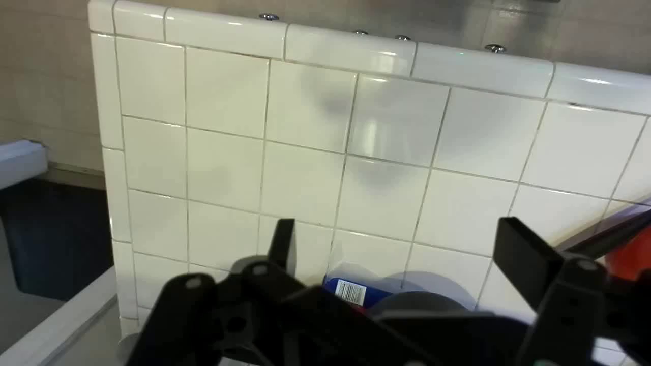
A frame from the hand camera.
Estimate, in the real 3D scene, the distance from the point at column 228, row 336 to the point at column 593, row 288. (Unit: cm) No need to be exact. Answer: about 10 centimeters
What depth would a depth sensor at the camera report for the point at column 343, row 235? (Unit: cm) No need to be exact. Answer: about 54 centimeters
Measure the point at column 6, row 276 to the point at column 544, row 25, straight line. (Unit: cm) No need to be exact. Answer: about 278 centimeters
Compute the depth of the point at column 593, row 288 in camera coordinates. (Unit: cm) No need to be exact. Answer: about 10 centimeters
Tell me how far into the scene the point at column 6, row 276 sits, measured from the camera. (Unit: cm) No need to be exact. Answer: about 206 centimeters
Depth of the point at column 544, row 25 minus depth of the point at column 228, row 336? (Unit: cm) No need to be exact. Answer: about 102 centimeters
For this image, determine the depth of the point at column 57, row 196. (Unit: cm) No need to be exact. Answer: about 180 centimeters
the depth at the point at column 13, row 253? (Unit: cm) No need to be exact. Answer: about 198 centimeters
